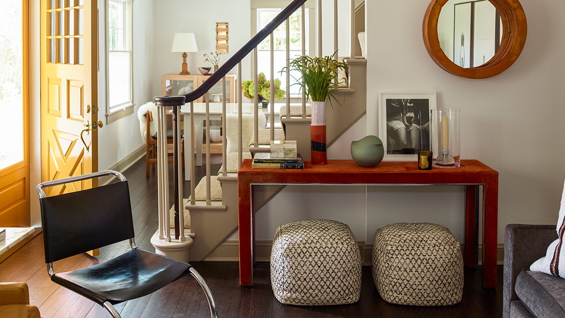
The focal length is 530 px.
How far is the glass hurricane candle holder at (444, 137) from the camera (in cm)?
304.3
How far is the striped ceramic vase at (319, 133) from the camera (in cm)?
314.6
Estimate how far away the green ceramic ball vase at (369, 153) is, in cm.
303.1
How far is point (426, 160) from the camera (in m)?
2.986
